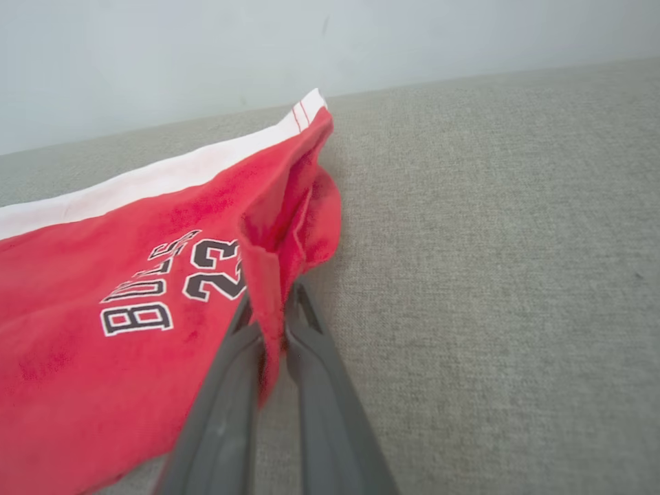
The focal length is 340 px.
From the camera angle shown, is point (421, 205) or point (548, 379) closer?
point (548, 379)

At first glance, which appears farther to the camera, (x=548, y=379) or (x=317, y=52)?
(x=317, y=52)

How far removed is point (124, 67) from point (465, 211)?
1.325 ft

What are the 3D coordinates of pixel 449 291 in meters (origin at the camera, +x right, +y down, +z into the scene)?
(0.042, 0.016, 0.127)

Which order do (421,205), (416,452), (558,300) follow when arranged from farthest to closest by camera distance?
(421,205), (558,300), (416,452)

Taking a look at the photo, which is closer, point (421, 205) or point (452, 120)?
point (421, 205)

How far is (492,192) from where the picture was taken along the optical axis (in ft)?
0.51

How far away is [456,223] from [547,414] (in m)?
0.07

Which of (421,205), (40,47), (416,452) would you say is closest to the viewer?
(416,452)

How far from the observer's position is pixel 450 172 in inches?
6.41

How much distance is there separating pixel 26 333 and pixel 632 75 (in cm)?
35.1

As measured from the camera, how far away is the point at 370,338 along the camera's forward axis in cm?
11.7

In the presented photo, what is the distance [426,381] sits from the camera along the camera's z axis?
4.29 inches

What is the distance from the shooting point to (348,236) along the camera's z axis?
143mm

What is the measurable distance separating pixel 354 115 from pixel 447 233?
0.327 ft

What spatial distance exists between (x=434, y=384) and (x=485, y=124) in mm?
139

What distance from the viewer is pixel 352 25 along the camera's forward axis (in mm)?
330

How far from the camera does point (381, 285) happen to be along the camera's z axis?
0.423 ft

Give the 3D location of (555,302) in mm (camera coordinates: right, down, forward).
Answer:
(76, 19, 123)

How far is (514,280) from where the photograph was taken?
0.13m

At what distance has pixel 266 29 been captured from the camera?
1.084 feet

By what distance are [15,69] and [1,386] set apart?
0.43 m

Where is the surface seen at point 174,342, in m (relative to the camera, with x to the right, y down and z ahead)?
(-0.059, 0.036, 0.122)
